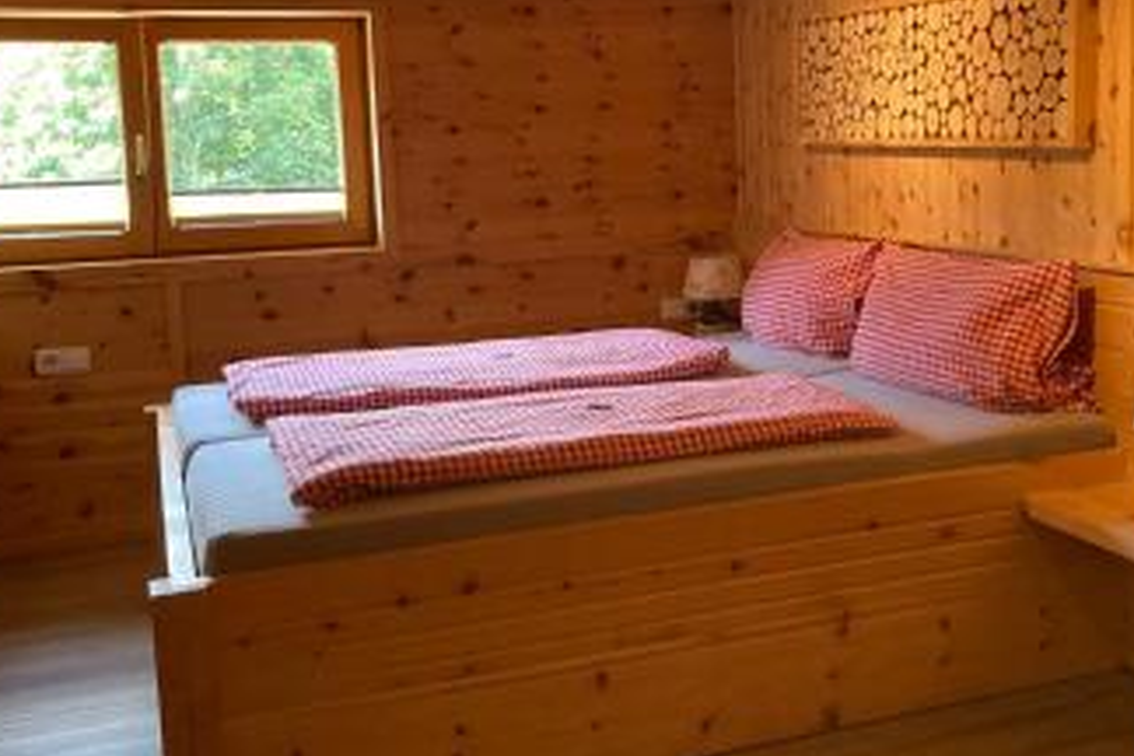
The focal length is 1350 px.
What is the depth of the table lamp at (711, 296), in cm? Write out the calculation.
Opposite edges: (710, 252), (710, 331)
Real span ≈ 29.6 cm
Span in the image = 331 − 252 = 79 px
Distance from the camera = focal length × real span / span in the image = 1350 × 29.6 / 79 = 505.8 cm
